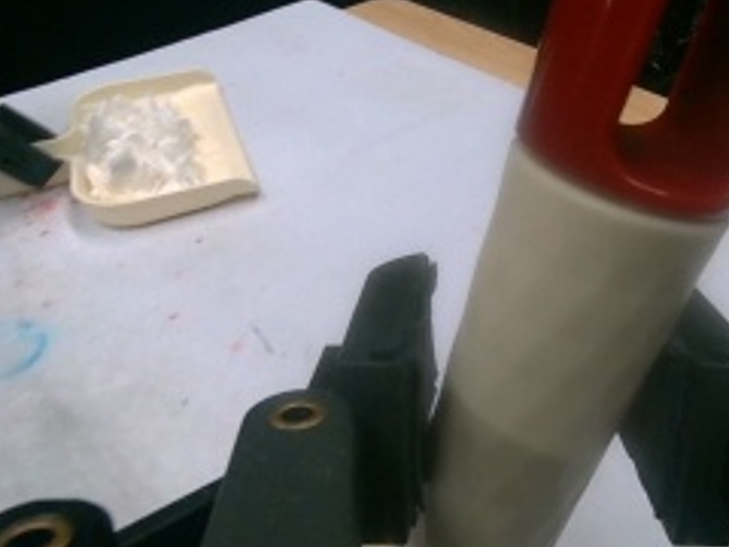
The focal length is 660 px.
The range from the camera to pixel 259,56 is 0.600 metres.
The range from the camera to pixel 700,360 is 0.070 metres.
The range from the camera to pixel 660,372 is 0.076 metres.
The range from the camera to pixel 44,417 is 0.318 metres.
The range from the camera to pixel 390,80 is 0.544 metres.
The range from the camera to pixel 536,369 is 0.074 metres.
